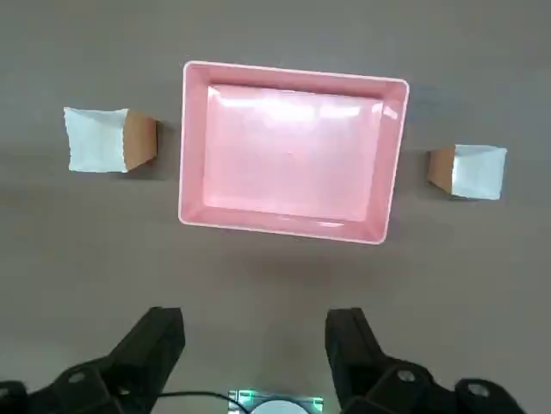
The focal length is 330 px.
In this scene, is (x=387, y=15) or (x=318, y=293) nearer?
(x=387, y=15)

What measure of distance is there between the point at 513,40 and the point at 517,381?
2.068ft

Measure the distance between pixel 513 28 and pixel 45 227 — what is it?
2.930 ft

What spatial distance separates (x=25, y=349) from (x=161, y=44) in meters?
0.683

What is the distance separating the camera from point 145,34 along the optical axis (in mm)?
557

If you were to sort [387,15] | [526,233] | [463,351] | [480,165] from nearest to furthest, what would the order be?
[480,165], [387,15], [526,233], [463,351]

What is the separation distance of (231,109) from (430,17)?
1.164 ft

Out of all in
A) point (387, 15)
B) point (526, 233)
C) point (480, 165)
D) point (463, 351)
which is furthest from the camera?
point (463, 351)

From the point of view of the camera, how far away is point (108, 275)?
25.77 inches

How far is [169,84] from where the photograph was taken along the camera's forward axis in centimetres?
57.2

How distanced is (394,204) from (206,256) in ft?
1.185

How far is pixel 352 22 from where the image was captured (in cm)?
53.6

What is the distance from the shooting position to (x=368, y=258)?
2.027ft

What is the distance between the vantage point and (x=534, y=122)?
552mm

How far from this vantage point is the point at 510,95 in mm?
545

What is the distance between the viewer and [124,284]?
0.656 meters

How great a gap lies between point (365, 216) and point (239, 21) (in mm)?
393

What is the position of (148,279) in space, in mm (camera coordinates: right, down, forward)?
(-254, 136, 652)

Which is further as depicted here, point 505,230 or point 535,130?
point 505,230

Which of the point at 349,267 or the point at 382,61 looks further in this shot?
the point at 349,267

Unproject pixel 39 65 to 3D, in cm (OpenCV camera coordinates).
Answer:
(-41.8, -25.4, 57.7)

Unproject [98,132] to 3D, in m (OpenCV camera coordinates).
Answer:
(-0.249, -0.108, 0.459)

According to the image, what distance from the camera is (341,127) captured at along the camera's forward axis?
0.570 meters
